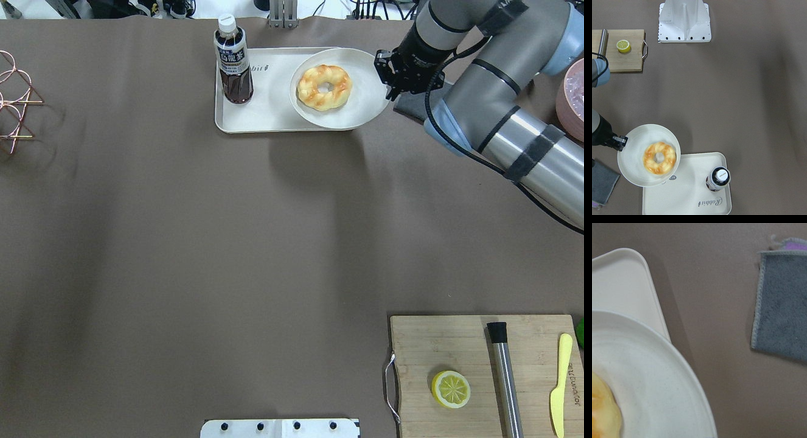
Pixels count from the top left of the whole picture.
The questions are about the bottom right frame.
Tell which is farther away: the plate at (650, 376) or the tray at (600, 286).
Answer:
the tray
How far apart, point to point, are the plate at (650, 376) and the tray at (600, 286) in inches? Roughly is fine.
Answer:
6 inches
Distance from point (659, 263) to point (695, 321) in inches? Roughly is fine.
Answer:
3 inches
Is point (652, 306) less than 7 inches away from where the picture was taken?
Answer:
no
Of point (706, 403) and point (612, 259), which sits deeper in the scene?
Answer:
point (612, 259)
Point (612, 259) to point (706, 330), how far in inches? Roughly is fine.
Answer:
6 inches
